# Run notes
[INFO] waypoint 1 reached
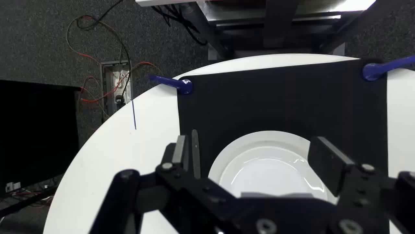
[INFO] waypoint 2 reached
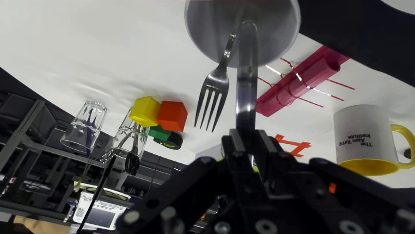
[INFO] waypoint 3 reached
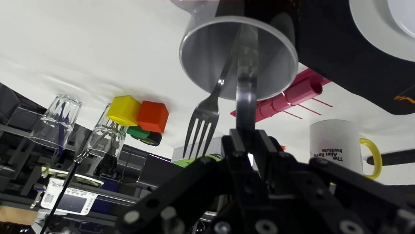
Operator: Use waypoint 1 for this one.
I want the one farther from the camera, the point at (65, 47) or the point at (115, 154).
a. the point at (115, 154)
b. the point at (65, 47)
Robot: b.
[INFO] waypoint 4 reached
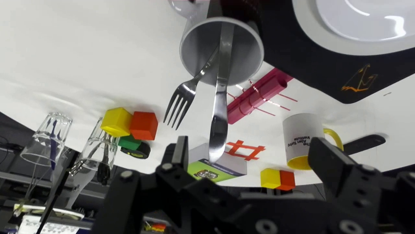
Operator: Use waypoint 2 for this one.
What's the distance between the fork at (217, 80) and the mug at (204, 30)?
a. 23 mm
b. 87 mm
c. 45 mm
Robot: c.
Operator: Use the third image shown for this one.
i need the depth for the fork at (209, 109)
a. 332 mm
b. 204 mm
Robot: b.
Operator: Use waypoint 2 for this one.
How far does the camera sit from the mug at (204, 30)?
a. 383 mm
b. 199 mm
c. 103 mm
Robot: b.
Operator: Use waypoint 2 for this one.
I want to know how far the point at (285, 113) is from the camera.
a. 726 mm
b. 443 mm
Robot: b.
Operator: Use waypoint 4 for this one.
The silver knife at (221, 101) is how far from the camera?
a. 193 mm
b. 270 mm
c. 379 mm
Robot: b.
